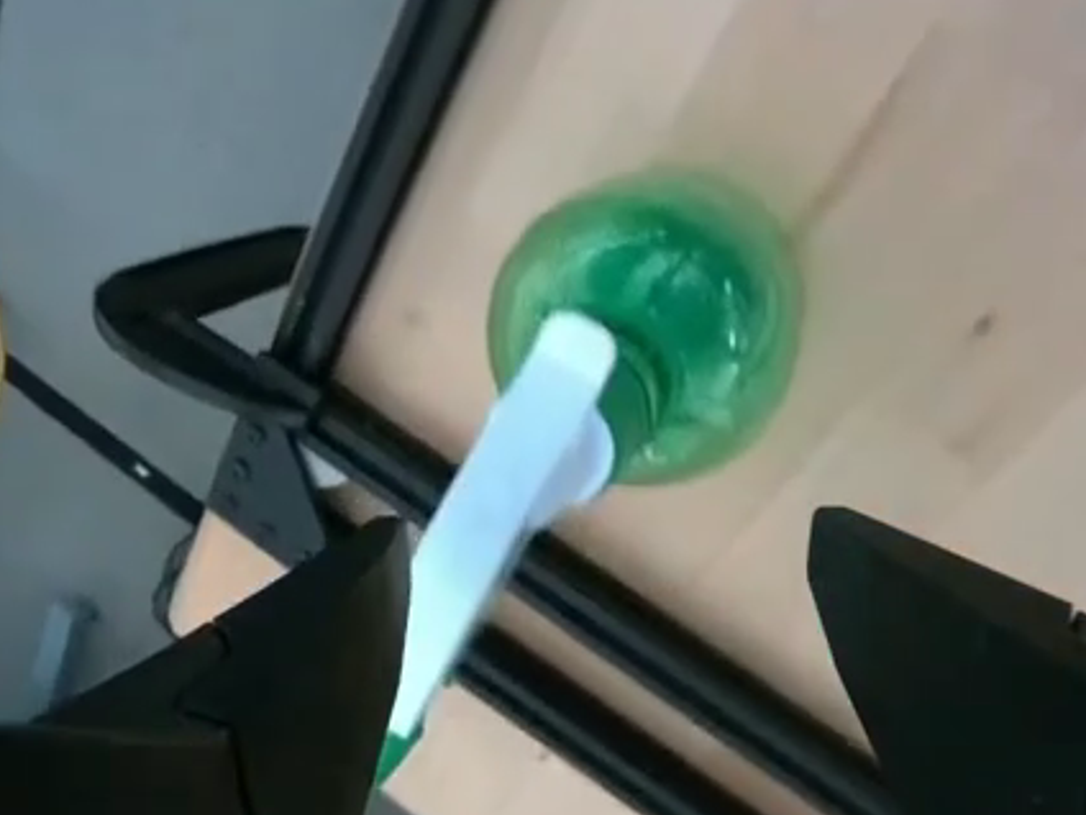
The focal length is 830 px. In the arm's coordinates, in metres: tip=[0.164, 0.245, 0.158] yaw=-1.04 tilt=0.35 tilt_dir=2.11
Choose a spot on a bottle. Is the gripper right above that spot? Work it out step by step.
Bottle: at (662, 334)
Spot straight below the gripper: (719, 329)
Error right in the image ≈ -0.012 m
Error up in the image ≈ 0.001 m
Image right, in the arm's axes = (cos(yaw), sin(yaw)) = (cos(-1.04), sin(-1.04)) = (0.506, -0.862)
Image up, in the arm's axes = (-sin(yaw), cos(yaw)) = (0.862, 0.506)
Move = error right × image right + error up × image up = -0.012 × (0.506, -0.862) + 0.001 × (0.862, 0.506) = (-0.005, 0.011) m
New position = tip + move = (0.164, 0.245) + (-0.005, 0.011) = (0.159, 0.256) m
Length of the move = √((-0.005)² + 0.011²) = 0.012 m
Lined up (within 0.02 m)? 0.012 < 0.02, so yes
